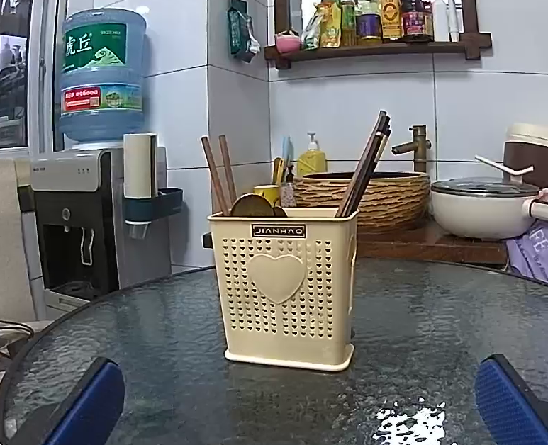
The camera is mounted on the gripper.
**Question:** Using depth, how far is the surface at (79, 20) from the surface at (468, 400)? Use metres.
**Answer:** Roughly 1.256 metres.

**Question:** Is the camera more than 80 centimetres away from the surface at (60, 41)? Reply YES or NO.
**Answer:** YES

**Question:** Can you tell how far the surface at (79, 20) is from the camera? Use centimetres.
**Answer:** Close to 105.5 centimetres.

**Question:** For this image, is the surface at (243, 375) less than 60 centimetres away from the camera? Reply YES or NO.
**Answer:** YES

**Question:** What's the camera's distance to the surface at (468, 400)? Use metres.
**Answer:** I'd estimate 0.339 metres.

